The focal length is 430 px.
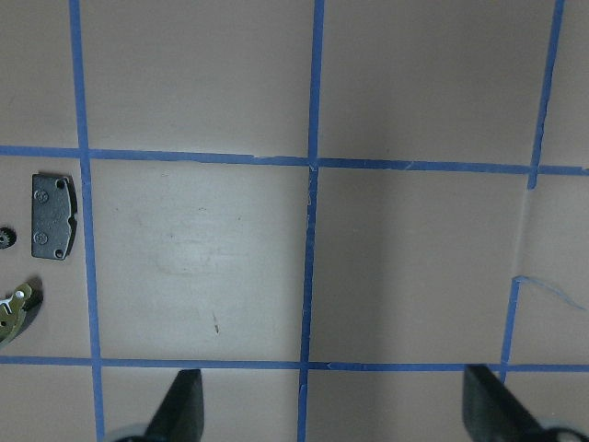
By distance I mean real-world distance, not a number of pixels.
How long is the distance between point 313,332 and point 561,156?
0.338 metres

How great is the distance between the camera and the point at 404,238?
477 millimetres

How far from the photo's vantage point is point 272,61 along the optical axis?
1.420ft

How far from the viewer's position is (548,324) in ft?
1.660

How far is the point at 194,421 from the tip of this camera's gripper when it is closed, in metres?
0.052

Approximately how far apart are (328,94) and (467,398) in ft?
1.169

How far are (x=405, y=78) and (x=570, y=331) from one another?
35.8 centimetres

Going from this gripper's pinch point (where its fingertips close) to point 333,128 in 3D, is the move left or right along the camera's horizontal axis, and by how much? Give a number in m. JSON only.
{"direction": "right", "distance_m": 0.026}

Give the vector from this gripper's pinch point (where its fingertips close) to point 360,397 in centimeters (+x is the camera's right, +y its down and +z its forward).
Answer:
(6.4, 15.4, 35.6)

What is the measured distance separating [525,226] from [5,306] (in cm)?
57.7

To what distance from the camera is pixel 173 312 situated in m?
0.485

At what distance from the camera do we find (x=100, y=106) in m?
0.436

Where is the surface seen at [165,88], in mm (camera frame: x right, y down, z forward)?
(-134, -136, 435)

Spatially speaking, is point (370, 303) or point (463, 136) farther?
point (370, 303)

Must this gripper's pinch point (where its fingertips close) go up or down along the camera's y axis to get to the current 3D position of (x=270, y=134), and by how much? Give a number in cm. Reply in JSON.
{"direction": "up", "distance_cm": 15.0}

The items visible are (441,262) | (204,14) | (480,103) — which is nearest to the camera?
(204,14)

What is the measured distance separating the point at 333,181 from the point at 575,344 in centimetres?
35.7

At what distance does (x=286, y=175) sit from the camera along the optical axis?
1.500 feet

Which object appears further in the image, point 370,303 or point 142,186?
point 370,303

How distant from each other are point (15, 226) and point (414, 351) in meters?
0.469

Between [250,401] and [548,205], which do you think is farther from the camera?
[250,401]

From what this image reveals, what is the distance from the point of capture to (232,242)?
470 millimetres

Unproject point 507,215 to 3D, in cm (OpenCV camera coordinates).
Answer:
(23.5, -0.8, 47.6)

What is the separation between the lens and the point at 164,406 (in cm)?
11.9

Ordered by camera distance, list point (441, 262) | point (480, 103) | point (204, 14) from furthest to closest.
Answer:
point (441, 262) > point (480, 103) > point (204, 14)

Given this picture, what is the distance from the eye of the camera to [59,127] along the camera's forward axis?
1.439 feet

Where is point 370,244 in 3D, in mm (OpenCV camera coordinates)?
(82, 24, 477)
